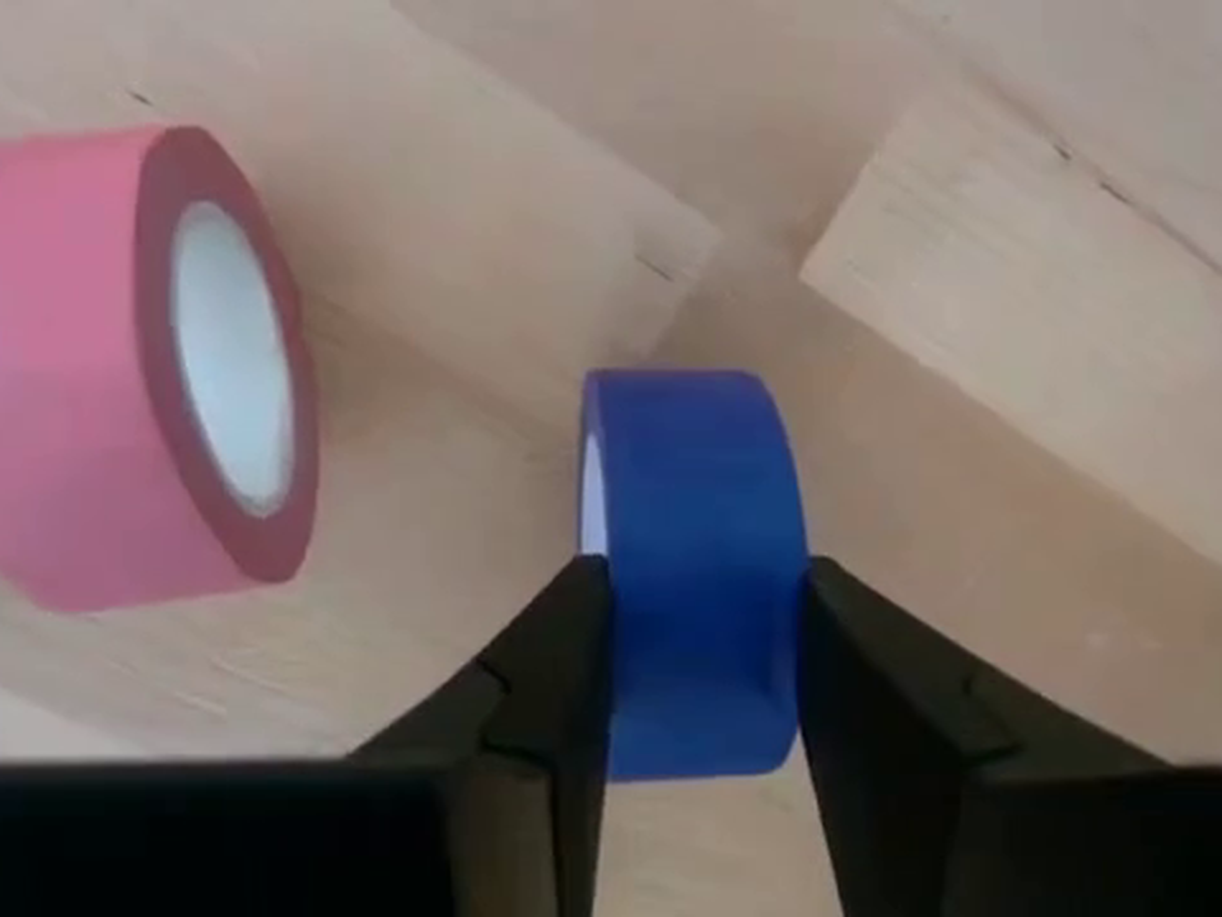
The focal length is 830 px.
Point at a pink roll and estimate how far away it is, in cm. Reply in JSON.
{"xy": [100, 370], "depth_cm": 8.2}
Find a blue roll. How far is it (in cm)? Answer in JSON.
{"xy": [696, 510], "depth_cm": 9.8}
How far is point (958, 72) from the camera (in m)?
0.145
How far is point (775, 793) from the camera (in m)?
0.179
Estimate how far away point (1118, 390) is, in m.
0.166
